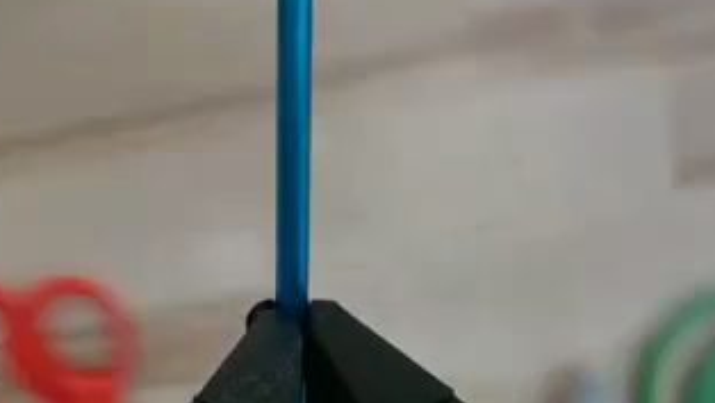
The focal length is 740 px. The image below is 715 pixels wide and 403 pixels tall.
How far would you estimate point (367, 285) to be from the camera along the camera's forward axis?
0.23 metres

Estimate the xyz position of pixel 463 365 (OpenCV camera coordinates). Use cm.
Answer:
(3.3, 5.3, 24.7)

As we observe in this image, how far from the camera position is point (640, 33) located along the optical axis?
244 mm

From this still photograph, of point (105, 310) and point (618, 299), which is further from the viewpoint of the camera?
point (618, 299)

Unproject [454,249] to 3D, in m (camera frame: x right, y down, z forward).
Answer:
(0.029, 0.015, 0.238)

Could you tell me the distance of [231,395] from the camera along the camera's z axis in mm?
74

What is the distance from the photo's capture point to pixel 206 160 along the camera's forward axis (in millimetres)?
210

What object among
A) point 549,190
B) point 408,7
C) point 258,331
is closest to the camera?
point 258,331

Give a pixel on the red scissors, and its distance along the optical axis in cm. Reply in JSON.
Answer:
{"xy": [37, 369], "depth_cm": 20.1}

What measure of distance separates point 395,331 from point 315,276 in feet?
0.11

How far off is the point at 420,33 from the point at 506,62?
0.03 meters

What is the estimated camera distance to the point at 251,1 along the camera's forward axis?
206 millimetres

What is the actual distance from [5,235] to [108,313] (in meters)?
0.04

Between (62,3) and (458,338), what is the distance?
158 millimetres

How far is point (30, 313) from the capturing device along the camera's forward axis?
7.84 inches

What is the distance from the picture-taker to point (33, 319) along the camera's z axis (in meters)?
0.20

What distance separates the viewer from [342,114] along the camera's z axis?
0.22m

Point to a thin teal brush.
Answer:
(294,87)
